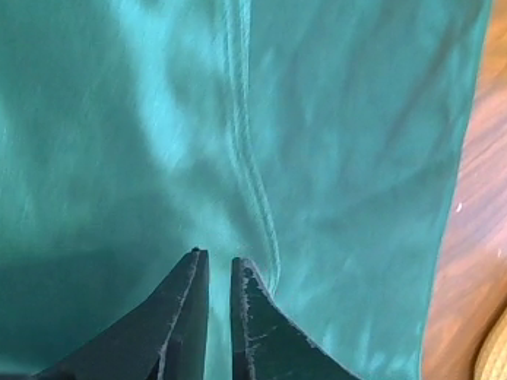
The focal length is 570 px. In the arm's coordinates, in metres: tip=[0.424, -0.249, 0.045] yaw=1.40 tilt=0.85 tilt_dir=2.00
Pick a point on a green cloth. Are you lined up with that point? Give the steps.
Green cloth: at (84, 48)
Where the gripper would land, going straight down: (163, 232)
Gap right in the image ~ -0.019 m
Gap up in the image ~ 0.056 m
Image right, in the arm's axes = (cos(yaw), sin(yaw)) = (cos(1.40), sin(1.40)) = (0.170, 0.985)
Image up, in the arm's axes = (-sin(yaw), cos(yaw)) = (-0.985, 0.170)
Move = gap right * image right + gap up * image up = -0.019 * (0.170, 0.985) + 0.056 * (-0.985, 0.170) = (-0.058, -0.009) m
Target = tip + move = (0.424, -0.249) + (-0.058, -0.009) = (0.366, -0.258) m
Length of the move = sqrt((-0.058)**2 + (-0.009)**2) = 0.059 m
Lined up (within 0.02 m)? 0.059 >= 0.02, so no
